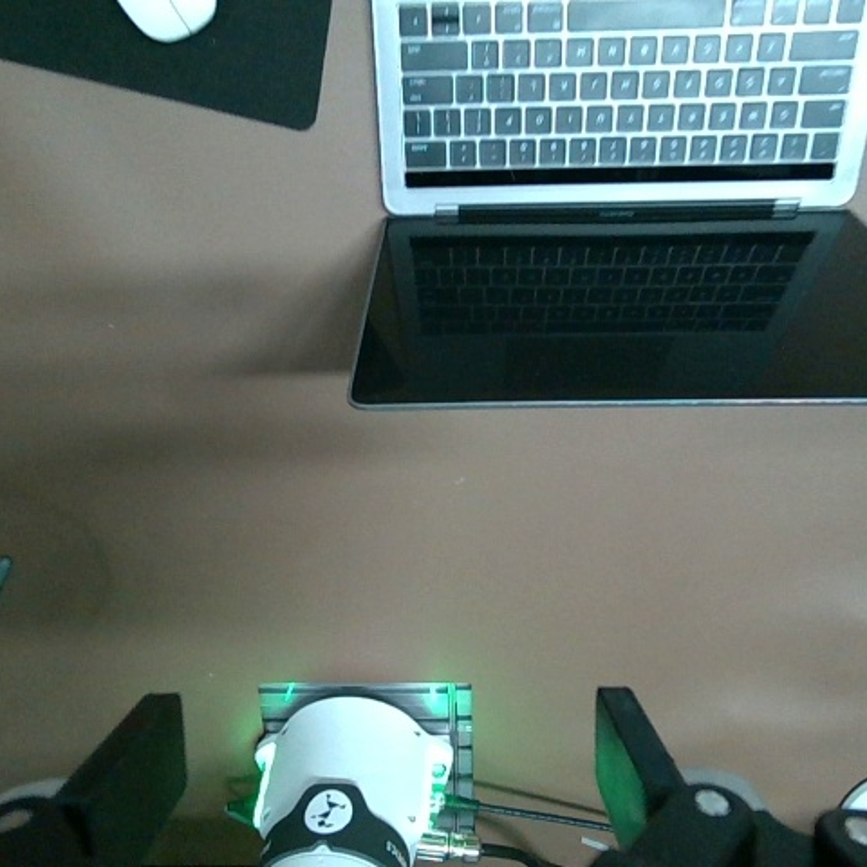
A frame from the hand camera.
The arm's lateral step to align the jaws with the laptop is 12.8 cm to the right.
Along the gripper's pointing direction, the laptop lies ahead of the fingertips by 30.1 cm.
